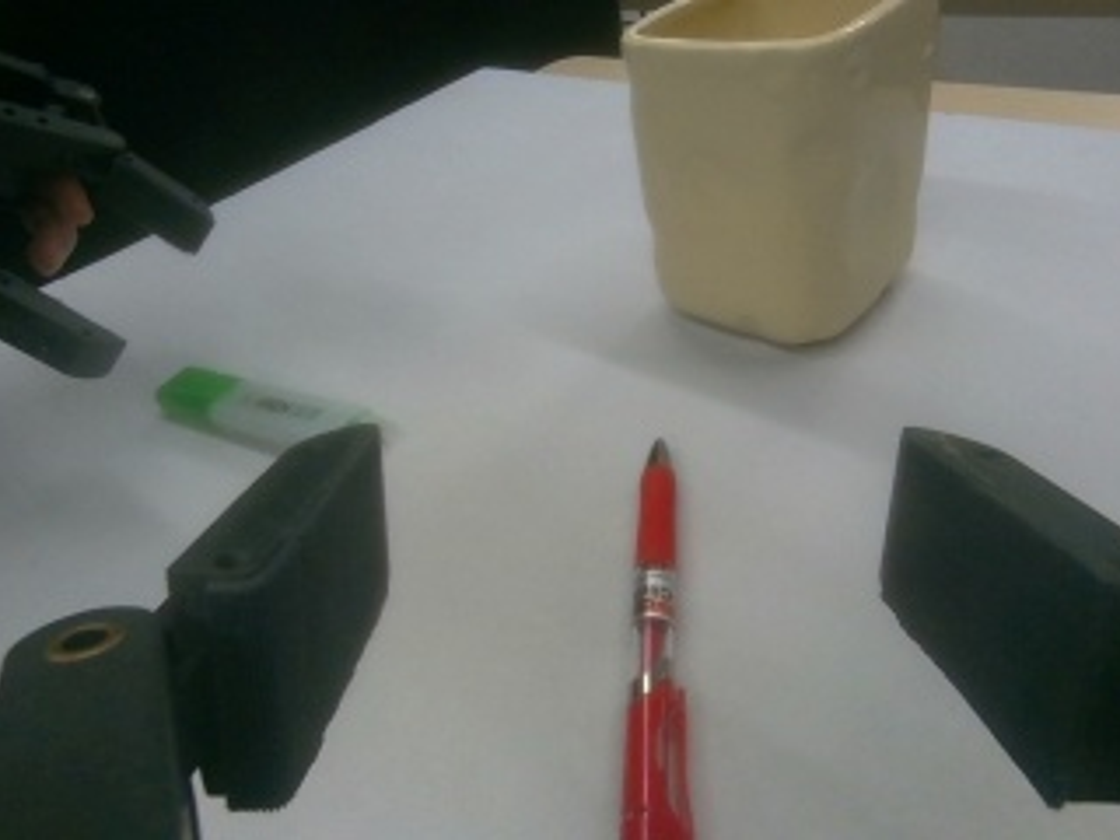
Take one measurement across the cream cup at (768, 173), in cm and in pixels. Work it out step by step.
True size ~ 10.0 cm
Edge pixels: (642, 173), (922, 173)
Size in the image = 922 - 642 = 280 px
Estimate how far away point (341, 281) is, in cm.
40.4
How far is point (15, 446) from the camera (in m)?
0.343
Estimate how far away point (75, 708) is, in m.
0.055
